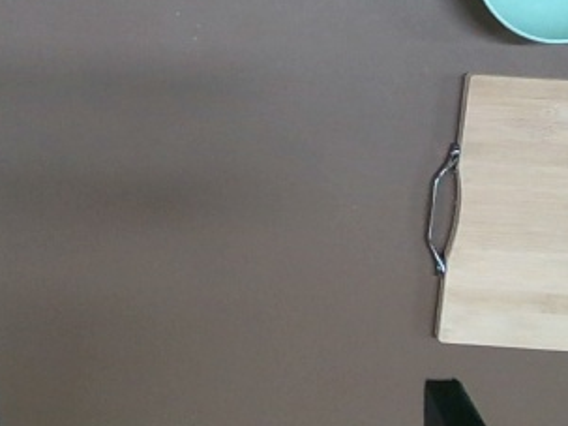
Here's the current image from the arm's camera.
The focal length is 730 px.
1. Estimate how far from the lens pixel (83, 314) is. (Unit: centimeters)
65.7 cm
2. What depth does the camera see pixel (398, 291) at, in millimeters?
649 mm
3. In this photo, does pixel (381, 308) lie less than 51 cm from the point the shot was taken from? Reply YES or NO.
NO
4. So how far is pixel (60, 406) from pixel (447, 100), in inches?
17.5 in
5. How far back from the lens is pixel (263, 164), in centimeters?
61.5 cm
